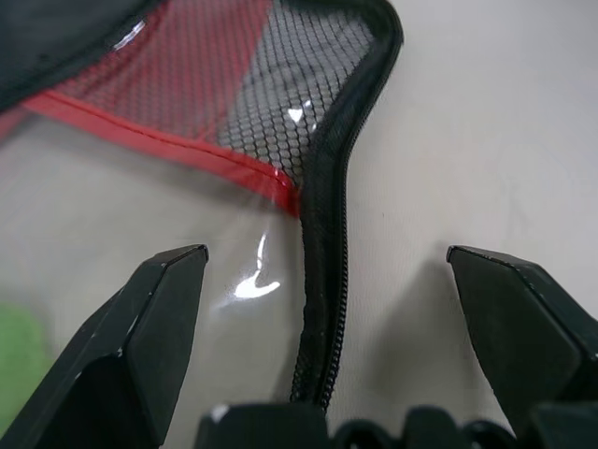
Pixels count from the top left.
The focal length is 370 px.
Question: Depth of the case near (253, 282) from the viewer?
Answer: about 11 centimetres

Question: Is the surface at (213, 286) in front of the surface at (141, 341), as seen from the camera?
Answer: no

Question: What's the camera depth reading for the surface at (358, 97)?
Answer: about 13 centimetres

